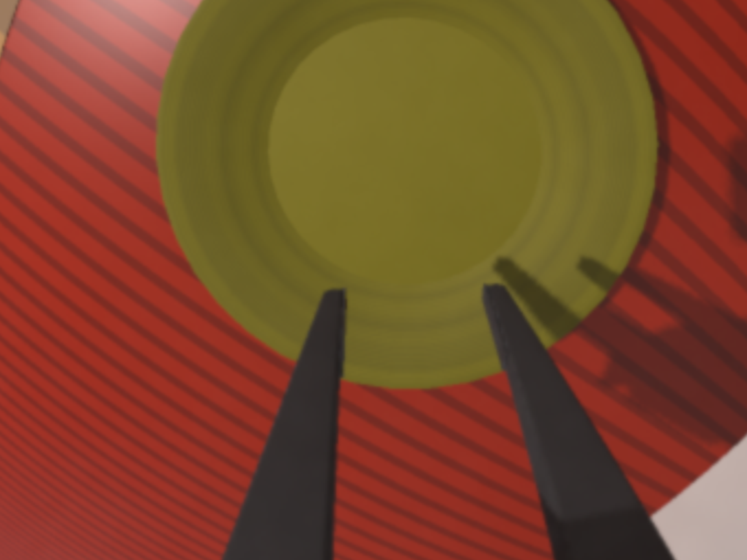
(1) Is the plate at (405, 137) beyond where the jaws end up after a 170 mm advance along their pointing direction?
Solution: no
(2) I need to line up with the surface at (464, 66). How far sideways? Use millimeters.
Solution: right by 23 mm
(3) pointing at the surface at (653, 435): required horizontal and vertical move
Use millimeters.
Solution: right by 132 mm, down by 129 mm
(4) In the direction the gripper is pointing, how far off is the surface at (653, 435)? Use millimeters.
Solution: 40 mm
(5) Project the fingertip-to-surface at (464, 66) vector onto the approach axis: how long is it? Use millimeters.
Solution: 77 mm
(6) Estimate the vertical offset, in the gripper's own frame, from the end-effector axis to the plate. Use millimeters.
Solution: up by 13 mm
